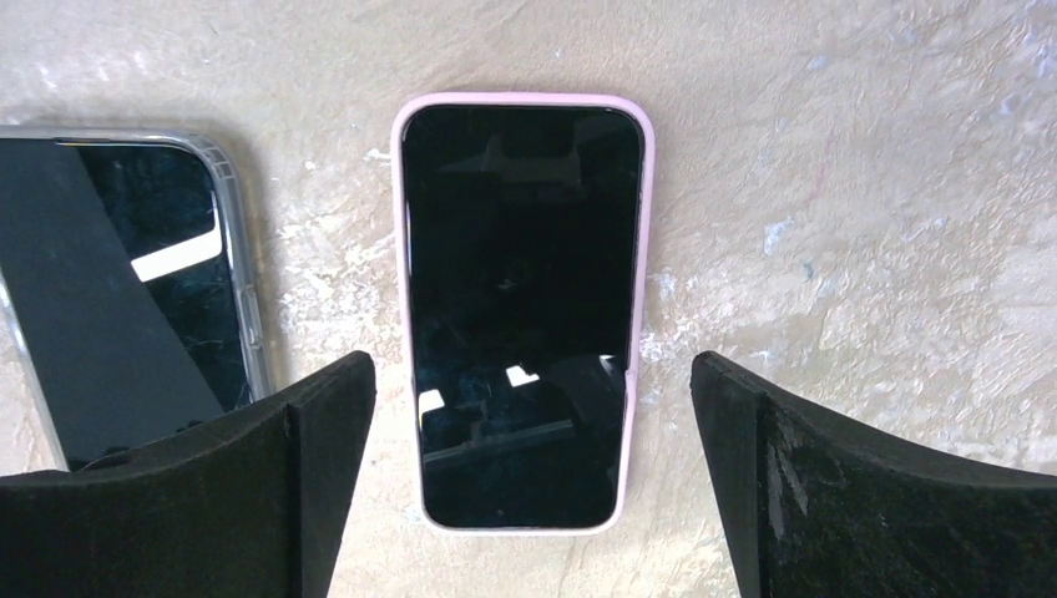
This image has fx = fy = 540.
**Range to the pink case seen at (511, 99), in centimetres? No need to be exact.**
15cm

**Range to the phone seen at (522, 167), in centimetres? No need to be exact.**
16cm

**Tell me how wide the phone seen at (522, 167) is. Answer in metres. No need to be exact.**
0.08m

